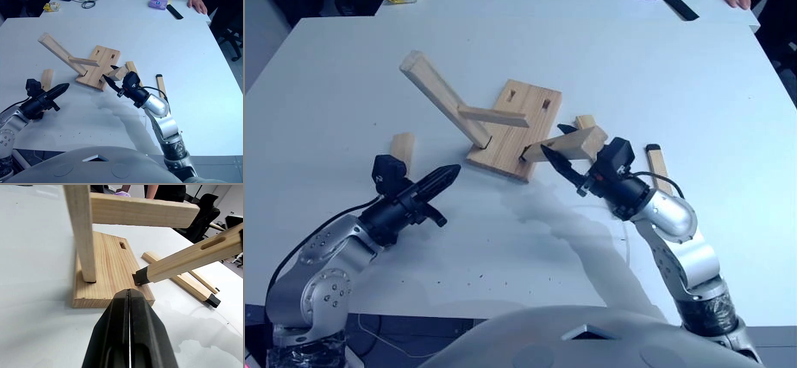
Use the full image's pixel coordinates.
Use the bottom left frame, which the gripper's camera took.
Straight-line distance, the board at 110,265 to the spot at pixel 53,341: 14.2 cm.
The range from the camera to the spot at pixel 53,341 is 12.8 cm.
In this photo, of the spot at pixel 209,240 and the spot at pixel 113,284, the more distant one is the spot at pixel 113,284.
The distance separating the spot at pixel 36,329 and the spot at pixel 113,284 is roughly 10.9 cm.
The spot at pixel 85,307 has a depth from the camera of 16.7 cm.
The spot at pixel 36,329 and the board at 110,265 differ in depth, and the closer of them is the spot at pixel 36,329.
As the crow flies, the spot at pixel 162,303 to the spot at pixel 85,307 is 15.2 cm.
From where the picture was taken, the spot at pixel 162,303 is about 23.8 cm away.
